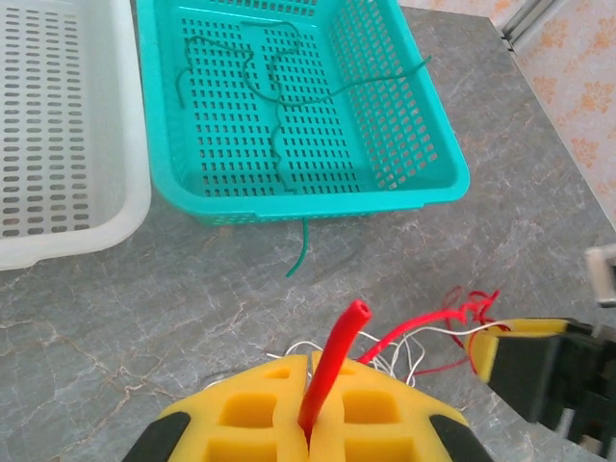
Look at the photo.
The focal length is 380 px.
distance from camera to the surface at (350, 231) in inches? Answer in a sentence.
The depth is 15.6 in.
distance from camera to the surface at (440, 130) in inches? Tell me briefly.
Around 13.7 in.
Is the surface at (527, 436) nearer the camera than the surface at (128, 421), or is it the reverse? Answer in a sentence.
That's the surface at (128, 421).
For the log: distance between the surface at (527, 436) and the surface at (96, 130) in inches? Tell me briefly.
Just about 19.6 in.
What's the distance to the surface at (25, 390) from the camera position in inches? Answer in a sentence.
It's 10.1 in away.
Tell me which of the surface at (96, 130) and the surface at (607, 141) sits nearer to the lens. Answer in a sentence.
The surface at (96, 130) is closest.
